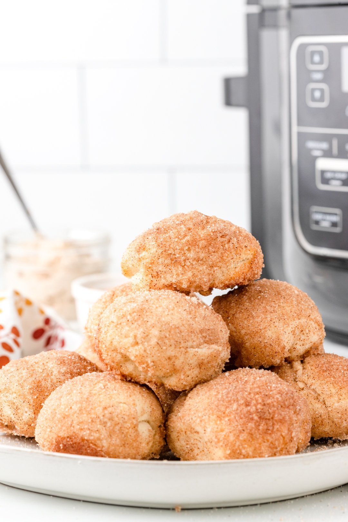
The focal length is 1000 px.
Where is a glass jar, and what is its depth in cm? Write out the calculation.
Pixel: (53, 265)
Opposite edges: (4, 274), (108, 253)
Span in the image = √((108 − 4)² + (274 − 253)²) = 106 px
Real span ≈ 8.0 cm
Distance = focal length × real span ÷ span in the image = 1000 × 8.0 ÷ 106 = 75.5 cm
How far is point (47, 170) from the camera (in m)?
1.072
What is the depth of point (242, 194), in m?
1.047
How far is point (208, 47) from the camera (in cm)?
100.7
